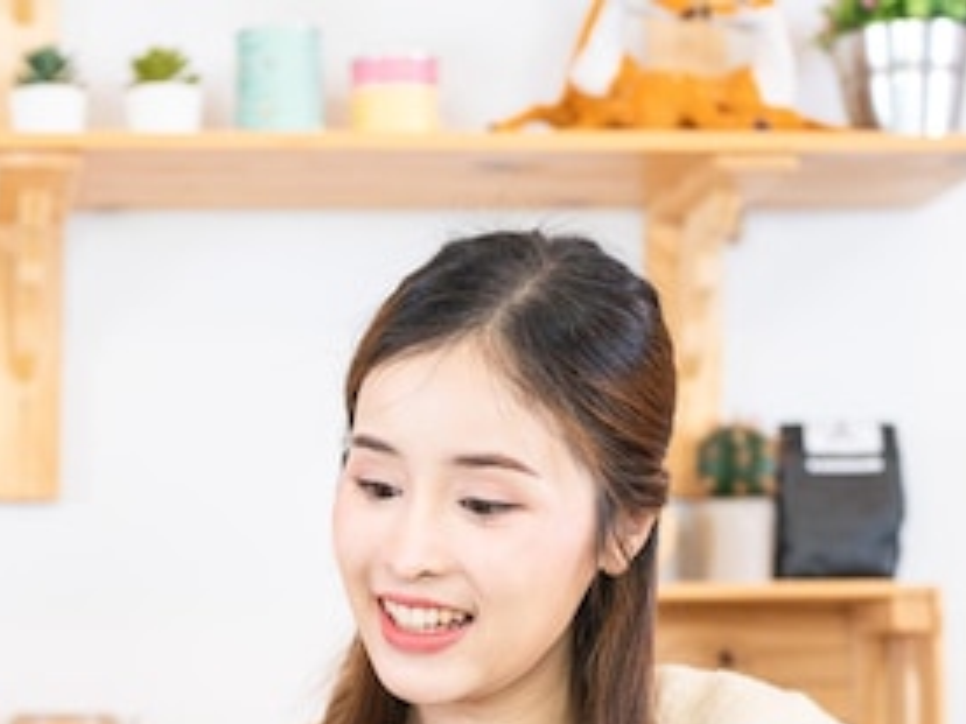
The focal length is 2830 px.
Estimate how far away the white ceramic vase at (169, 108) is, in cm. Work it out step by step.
Edges: (122, 106), (205, 106)
Physical size ≈ 11.0 cm
Size in the image = 205 - 122 = 83 px
Depth = focal length × physical size / size in the image = 2830 × 11.0 / 83 = 375.1 cm
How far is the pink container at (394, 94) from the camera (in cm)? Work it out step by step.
Edges: (350, 94), (438, 94)
Physical size ≈ 11.8 cm
Size in the image = 438 - 350 = 88 px
Depth = focal length × physical size / size in the image = 2830 × 11.8 / 88 = 379.5 cm
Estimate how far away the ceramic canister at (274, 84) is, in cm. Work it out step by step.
Edges: (279, 24), (279, 132)
Physical size ≈ 14.4 cm
Size in the image = 132 - 24 = 108 px
Depth = focal length × physical size / size in the image = 2830 × 14.4 / 108 = 377.3 cm
